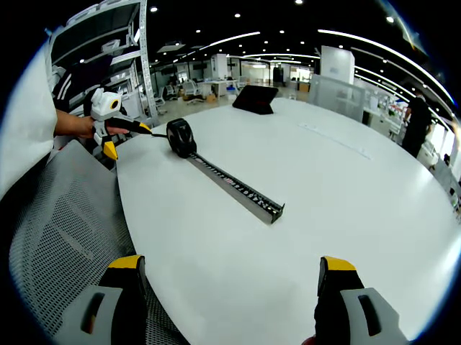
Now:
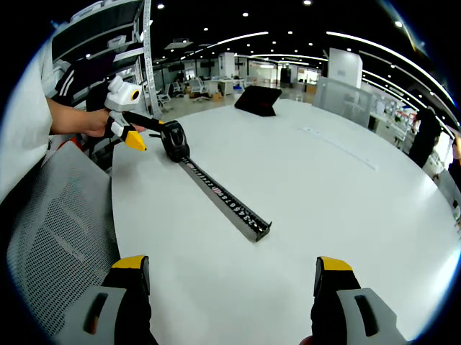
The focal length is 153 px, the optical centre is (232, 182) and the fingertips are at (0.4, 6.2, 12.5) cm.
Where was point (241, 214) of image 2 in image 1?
[255, 200]
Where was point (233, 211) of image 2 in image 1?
[247, 197]
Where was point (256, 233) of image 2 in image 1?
[271, 215]
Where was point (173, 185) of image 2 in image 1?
[183, 179]
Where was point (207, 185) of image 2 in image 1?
[218, 176]
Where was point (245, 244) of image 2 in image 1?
[258, 228]
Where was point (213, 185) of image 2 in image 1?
[224, 176]
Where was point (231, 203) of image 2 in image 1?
[244, 191]
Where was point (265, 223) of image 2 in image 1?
[278, 206]
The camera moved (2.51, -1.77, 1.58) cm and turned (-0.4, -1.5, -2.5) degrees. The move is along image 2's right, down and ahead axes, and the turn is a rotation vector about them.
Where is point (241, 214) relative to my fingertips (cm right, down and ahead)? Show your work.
Same point in image 1: (255, 200)
Lens distortion: small
Corrected for the turn = (255, 200) rotated by (0.4, 1.5, 2.5) degrees = (258, 200)
Parallax in x = 258 - 241 = 17 px
Pixels from centre = 258 - 232 = 26 px
Depth = (focal length * move right - pixels from centre * move ahead) / parallax = (153 * 2.51 - 26 * 1.58) / 17 = (384.03 - 41.08) / 17 = 342.95 / 17 = 20.2 cm
Right of the camera ≈ 1.2 cm
Down from the camera ≈ 4.4 cm
From the fingertips = (right, down, depth) - fingertips = (1.2, 4.4, 20.2) - (0.4, 6.2, 12.5) = (0.8, -1.8, 7.7) cm
Would closing now pinch that exact spot? no
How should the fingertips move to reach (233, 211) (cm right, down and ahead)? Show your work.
Same point in image 1: (247, 197)
Lens distortion: small
Corrected for the turn = (247, 197) rotated by (0.4, 1.5, 2.5) degrees = (250, 197)
Parallax in x = 250 - 233 = 17 px
Pixels from centre = 250 - 232 = 18 px
Depth = (focal length * move right - pixels from centre * move ahead) / parallax = (153 * 2.51 - 18 * 1.58) / 17 = (384.03 - 28.44) / 17 = 355.59 / 17 = 20.9 cm
Right of the camera = (x - centre x) * depth / focal length = (233 - 232) * 20.9 / 153 = 0.1 cm
Down from the camera = (y - centre y) * depth / focal length = (211 - 182) * 20.9 / 153 = 4.0 cm
From the fingertips = (right, down, depth) - fingertips = (0.1, 4.0, 20.9) - (0.4, 6.2, 12.5) = (-0.3, -2.2, 8.4) cm
Would closing now pinch that exact spot? no
